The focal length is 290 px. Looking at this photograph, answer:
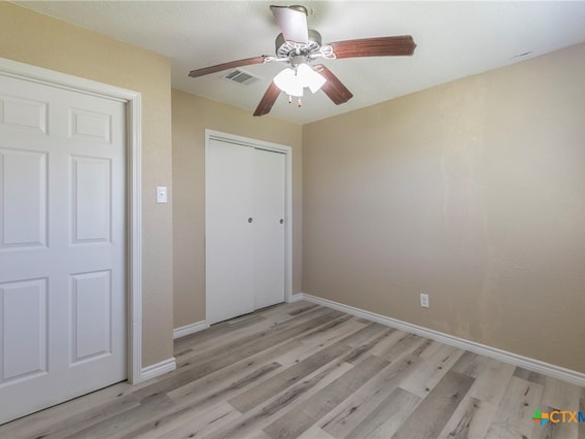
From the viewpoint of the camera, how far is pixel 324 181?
3.57 m

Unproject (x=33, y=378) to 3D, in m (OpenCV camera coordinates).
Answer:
(-1.53, 0.94, 1.67)

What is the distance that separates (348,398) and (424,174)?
6.57 ft

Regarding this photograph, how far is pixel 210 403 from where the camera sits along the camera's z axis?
1.78 metres

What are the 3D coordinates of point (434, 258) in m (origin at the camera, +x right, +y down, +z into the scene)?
(1.31, 0.36, 2.67)

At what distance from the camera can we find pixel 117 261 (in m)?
1.97

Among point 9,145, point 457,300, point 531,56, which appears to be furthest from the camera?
point 457,300

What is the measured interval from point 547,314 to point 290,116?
119 inches

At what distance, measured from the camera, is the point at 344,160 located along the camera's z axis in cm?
335

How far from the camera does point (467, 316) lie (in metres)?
2.48

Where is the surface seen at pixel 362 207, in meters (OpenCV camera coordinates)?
(0.78, -0.13, 3.20)

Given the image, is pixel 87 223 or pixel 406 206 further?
pixel 406 206

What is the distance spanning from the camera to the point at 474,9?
1.62 meters

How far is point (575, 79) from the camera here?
1977 mm

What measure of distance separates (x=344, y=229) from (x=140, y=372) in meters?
2.38

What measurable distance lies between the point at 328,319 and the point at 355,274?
0.59 m

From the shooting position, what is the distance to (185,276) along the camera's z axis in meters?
2.77

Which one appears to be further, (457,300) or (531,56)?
(457,300)

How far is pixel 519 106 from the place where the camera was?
86.1 inches

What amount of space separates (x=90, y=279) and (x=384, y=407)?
205 centimetres

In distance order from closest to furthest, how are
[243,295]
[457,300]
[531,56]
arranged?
[531,56], [457,300], [243,295]

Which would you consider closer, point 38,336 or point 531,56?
point 38,336

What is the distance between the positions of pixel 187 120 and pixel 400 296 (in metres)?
2.73
